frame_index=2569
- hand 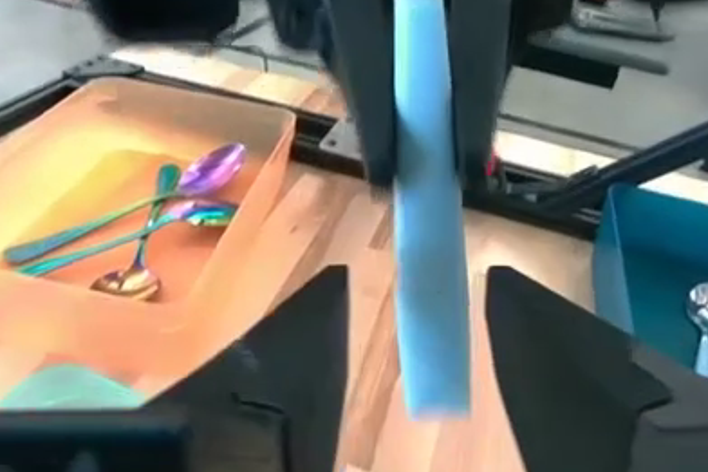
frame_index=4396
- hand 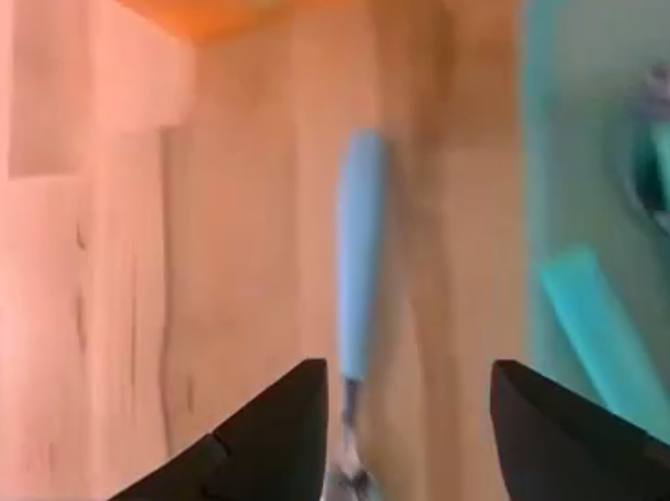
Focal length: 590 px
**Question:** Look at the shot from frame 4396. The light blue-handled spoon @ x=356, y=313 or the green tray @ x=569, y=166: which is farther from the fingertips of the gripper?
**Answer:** green tray

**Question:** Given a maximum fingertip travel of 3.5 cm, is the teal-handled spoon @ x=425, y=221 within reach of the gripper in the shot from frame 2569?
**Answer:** Yes.

